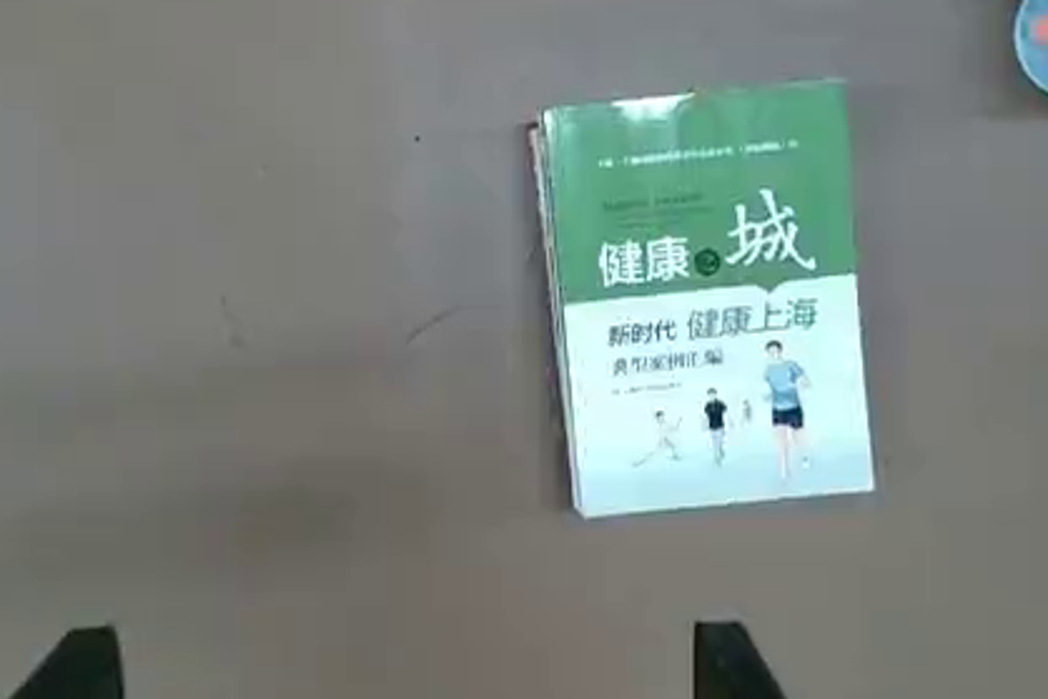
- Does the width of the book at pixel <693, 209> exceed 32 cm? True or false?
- false
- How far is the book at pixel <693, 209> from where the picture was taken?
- 56 cm
